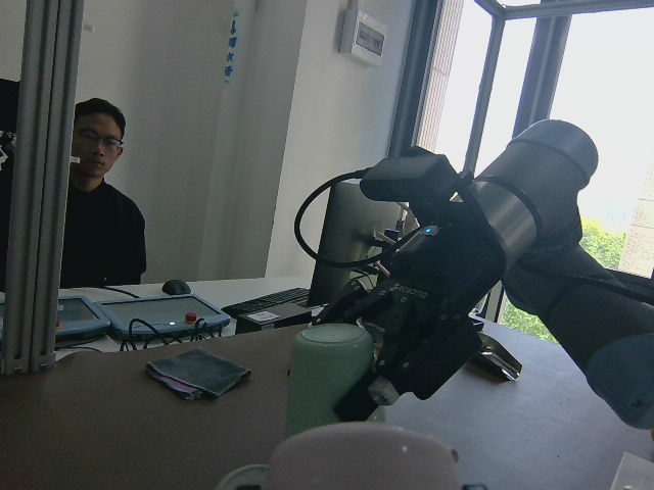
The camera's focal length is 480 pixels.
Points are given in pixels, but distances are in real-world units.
* **pixel column 360, row 39 to pixel column 513, row 427 straight line:** 250.5 cm.
* **depth of pixel column 340, row 332:** 34.0 cm.
* **3D distance between pixel column 340, row 332 and pixel column 419, row 222:** 12.0 cm.
